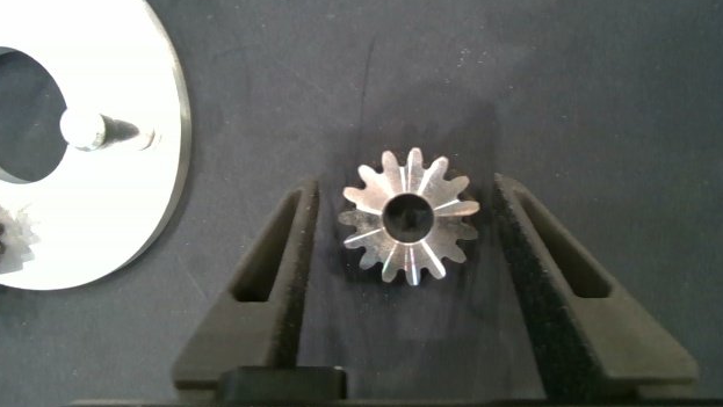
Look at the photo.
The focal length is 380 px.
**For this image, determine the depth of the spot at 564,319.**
I'd estimate 2.9 in.

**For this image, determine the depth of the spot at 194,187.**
I'd estimate 5.7 in.

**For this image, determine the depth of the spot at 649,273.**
I'd estimate 5.0 in.

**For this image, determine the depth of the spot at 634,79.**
I'd estimate 4.7 in.

